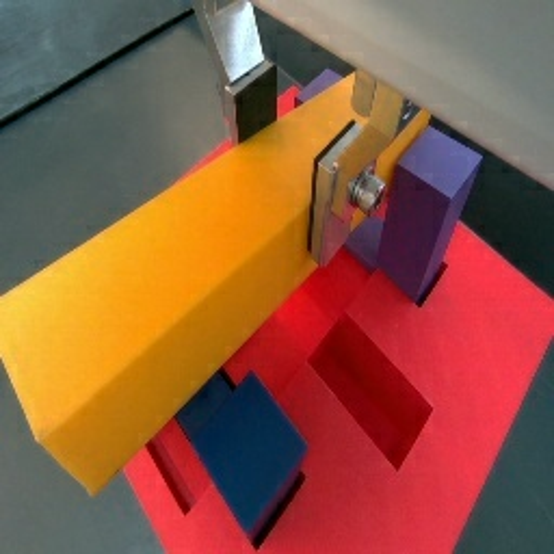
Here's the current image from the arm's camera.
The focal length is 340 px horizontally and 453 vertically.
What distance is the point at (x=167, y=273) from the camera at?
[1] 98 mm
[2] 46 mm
1
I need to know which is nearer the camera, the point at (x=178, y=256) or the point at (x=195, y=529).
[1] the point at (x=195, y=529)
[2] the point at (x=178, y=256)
2
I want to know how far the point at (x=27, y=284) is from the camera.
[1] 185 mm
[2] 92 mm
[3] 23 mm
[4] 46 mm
2
